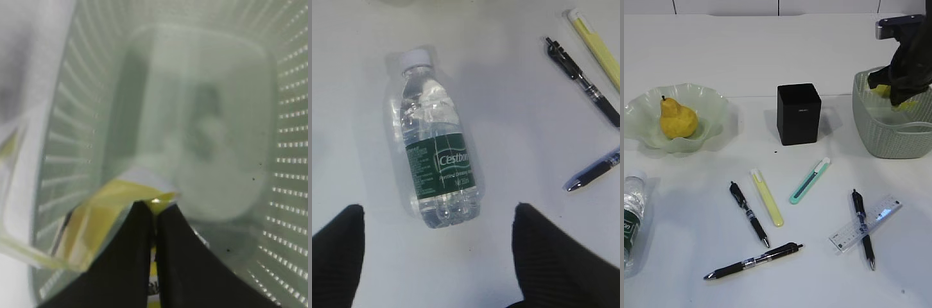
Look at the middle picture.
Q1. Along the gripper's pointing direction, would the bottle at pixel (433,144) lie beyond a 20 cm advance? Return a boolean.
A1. False

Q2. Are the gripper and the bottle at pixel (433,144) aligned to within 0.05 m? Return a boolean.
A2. True

